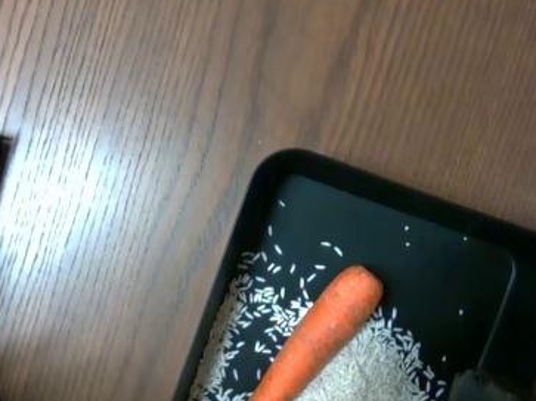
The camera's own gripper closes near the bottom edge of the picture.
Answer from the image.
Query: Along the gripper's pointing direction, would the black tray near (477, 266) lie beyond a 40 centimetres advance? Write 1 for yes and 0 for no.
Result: 0
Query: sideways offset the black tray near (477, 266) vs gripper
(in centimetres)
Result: right: 15.7 centimetres
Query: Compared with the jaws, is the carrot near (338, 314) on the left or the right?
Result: right
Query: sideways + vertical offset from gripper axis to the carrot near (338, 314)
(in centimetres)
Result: right: 6.5 centimetres, down: 9.5 centimetres
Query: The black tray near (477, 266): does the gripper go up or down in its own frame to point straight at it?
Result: down
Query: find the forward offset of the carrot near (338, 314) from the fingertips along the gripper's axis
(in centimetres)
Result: 15.6 centimetres
